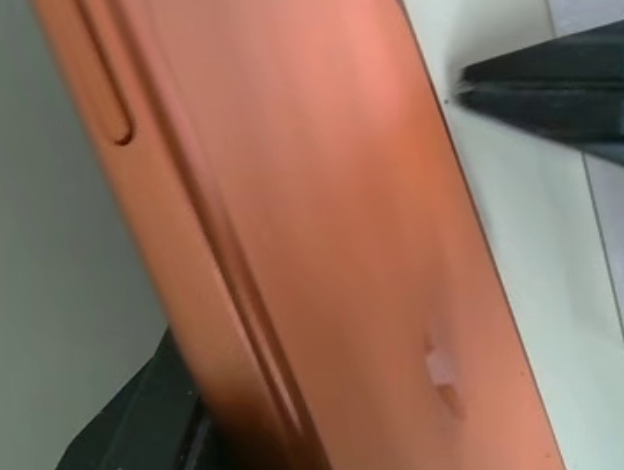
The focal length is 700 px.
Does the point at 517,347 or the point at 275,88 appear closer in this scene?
the point at 275,88

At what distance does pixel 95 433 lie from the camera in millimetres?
67

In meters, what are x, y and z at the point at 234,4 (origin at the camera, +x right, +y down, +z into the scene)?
(-0.008, -0.025, 0.077)

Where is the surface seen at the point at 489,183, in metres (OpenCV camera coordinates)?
(0.042, -0.012, 0.161)

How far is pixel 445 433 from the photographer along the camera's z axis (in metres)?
0.099

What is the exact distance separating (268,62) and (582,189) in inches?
5.21

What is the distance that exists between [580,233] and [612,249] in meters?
0.014

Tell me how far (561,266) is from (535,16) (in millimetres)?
66

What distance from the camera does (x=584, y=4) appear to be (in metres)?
0.178

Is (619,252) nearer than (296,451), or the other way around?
(296,451)

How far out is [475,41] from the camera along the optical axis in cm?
15.9

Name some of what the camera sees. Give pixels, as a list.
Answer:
- phone (343, 213)

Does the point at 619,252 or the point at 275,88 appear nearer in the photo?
the point at 275,88

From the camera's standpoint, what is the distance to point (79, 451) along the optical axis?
0.215 feet

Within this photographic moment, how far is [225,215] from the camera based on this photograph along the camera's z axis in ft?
0.203

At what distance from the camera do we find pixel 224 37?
72 mm

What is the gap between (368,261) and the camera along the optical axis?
92mm

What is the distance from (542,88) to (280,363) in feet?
0.325
